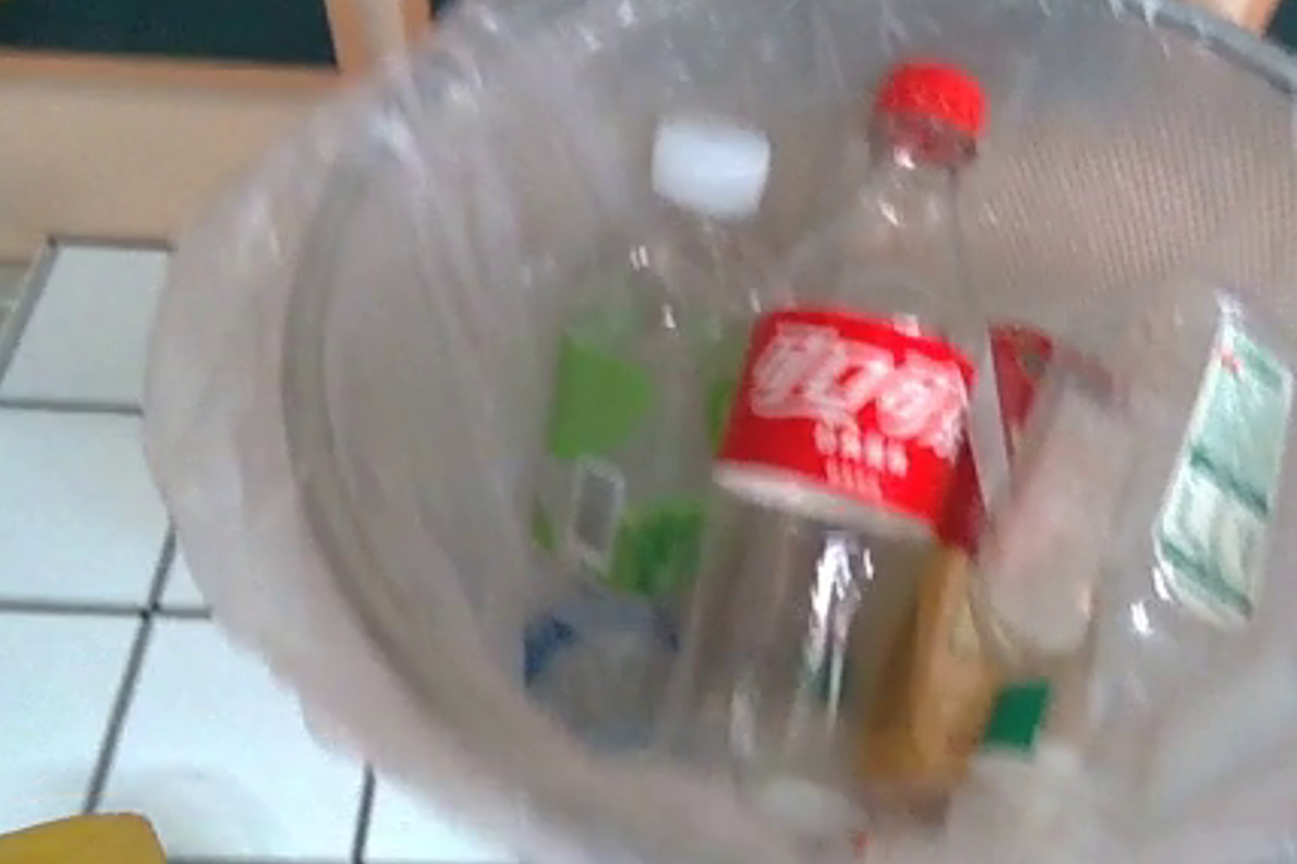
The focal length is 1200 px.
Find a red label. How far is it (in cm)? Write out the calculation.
Pixel: (853, 401)
Endpoints: (742, 378), (962, 437)
Size in the image = sqrt((962 - 742)^2 + (437 - 378)^2) = 228 px
True size ≈ 5.8 cm
Distance from the camera = focal length * true size / size in the image = 1200 * 5.8 / 228 = 30.5 cm
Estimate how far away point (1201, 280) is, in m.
0.321
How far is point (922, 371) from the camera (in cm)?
29.9
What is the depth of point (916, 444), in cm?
29.8
